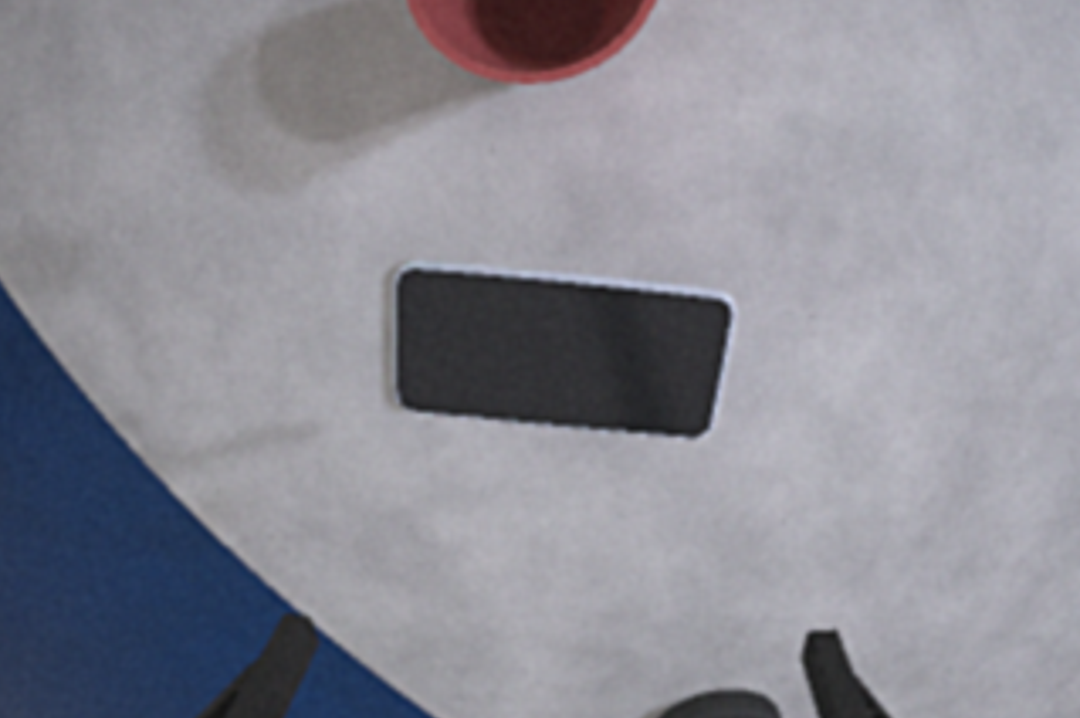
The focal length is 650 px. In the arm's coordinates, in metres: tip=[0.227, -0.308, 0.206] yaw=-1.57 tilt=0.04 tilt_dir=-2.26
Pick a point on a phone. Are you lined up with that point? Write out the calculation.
Phone: at (560, 350)
Going straight down, the gripper lands at: (570, 343)
Gap right in the picture ≈ -0.004 m
Gap up in the picture ≈ -0.003 m
Picture right, in the arm's axes = (cos(yaw), sin(yaw)) = (cos(-1.57), sin(-1.57)) = (0.001, -1.000)
Picture up, in the arm's axes = (-sin(yaw), cos(yaw)) = (1.000, 0.001)
Move = gap right × picture right + gap up × picture up = -0.004 × (0.001, -1.000) + (-0.003) × (1.000, 0.001) = (-0.003, 0.004) m
Target = tip + move = (0.227, -0.308) + (-0.003, 0.004) = (0.224, -0.304) m
Length of the move = √((-0.003)² + 0.004²) = 0.005 m
Lined up (within 0.02 m)? 0.005 < 0.02, so yes
